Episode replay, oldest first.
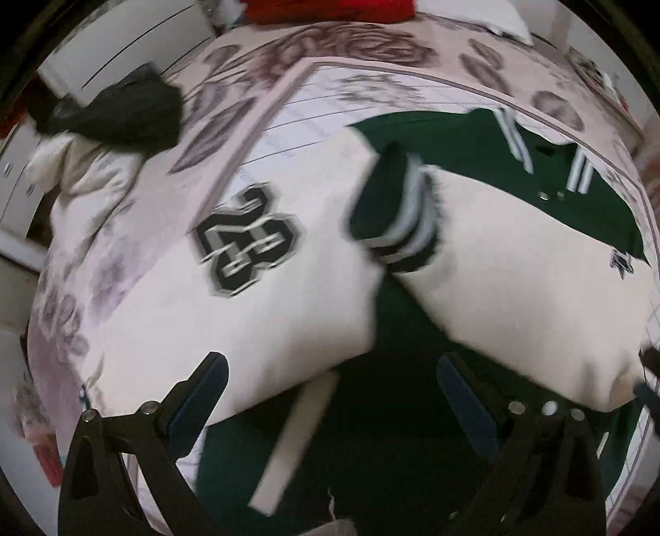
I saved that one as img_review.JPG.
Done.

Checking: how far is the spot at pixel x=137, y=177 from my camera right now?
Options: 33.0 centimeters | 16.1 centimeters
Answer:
33.0 centimeters
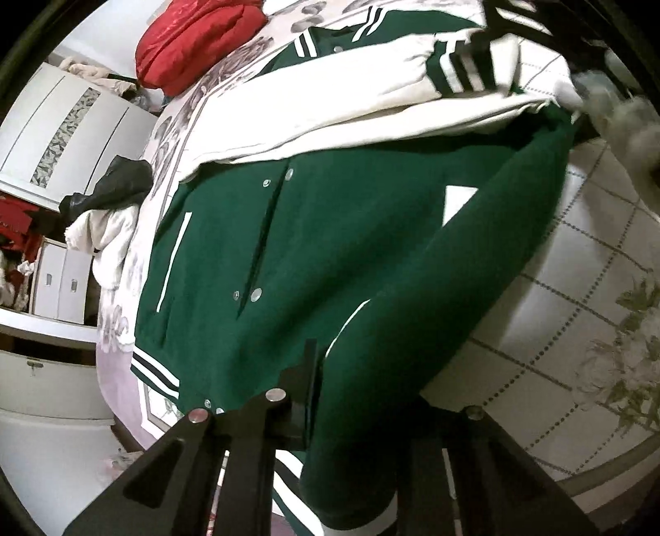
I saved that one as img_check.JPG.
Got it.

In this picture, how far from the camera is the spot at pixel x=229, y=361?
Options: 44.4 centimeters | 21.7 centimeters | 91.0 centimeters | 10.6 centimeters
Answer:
21.7 centimeters
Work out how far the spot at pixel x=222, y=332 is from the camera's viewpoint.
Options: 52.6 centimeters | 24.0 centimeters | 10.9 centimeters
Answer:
24.0 centimeters
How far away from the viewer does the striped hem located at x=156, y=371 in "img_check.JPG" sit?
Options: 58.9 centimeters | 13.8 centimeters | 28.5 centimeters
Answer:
28.5 centimeters
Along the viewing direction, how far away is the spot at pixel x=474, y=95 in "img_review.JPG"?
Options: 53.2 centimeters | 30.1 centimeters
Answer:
30.1 centimeters
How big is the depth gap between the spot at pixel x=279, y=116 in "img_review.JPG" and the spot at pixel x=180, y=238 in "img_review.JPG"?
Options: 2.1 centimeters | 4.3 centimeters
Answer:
4.3 centimeters
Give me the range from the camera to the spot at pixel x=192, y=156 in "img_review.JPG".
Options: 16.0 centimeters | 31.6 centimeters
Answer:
31.6 centimeters
